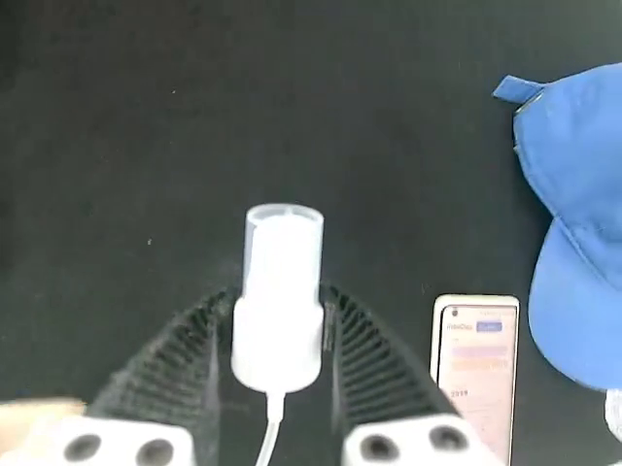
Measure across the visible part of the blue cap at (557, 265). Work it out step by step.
Physical size ≈ 22.4 cm
Edges: (557, 81), (557, 370)
Size in pixels = 370 − 81 = 289 px
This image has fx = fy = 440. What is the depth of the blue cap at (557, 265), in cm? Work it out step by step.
Distance from the camera = focal length × physical size / size in pixels = 440 × 22.4 / 289 = 34.1 cm
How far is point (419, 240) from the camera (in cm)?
30.8
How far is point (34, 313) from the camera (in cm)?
21.9
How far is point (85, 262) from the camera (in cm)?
22.7
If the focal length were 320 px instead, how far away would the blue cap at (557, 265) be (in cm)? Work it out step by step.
Distance from the camera = focal length × physical size / size in pixels = 320 × 22.4 / 289 = 24.8 cm
